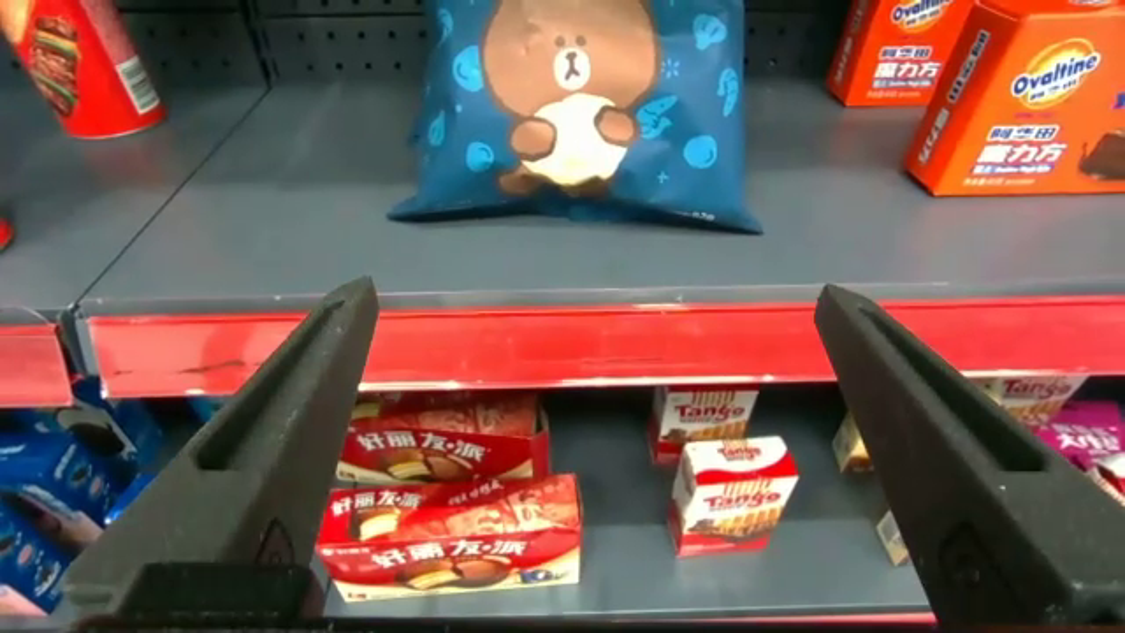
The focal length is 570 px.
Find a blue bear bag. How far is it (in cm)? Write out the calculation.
Location: (580, 125)
Edge pixels: (423, 104), (742, 116)
Apparent size = sqrt((742 - 423)**2 + (116 - 104)**2) = 319 px
True size ~ 17.2 cm
Distance from the camera = focal length * true size / apparent size = 570 * 17.2 / 319 = 30.7 cm
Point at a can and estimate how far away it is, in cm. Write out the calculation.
Location: (67, 36)
Edge pixels: (35, 83), (127, 37)
Apparent size = sqrt((127 - 35)**2 + (83 - 37)**2) = 103 px
True size ~ 6.8 cm
Distance from the camera = focal length * true size / apparent size = 570 * 6.8 / 103 = 37.6 cm
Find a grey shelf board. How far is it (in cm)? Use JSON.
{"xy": [275, 227], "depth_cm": 32.9}
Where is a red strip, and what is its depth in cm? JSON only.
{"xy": [32, 366], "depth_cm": 27.8}
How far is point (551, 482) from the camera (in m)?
0.549
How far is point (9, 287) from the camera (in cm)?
29.2
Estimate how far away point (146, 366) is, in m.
0.279
